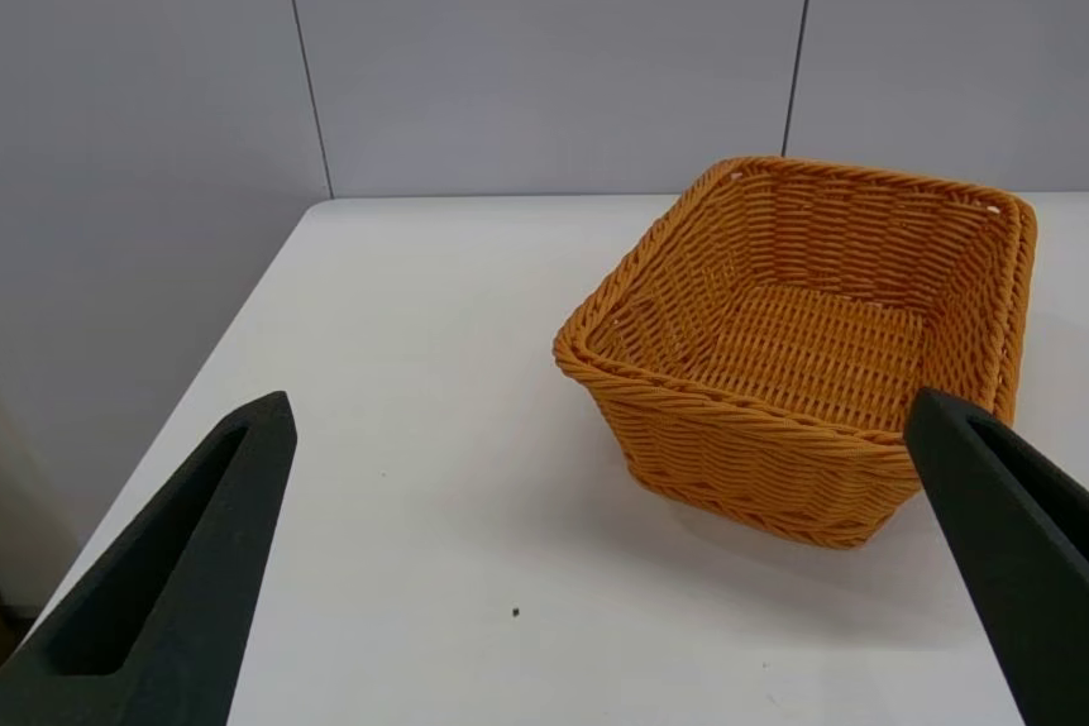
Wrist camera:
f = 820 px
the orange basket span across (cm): 19.9
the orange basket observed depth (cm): 56.6
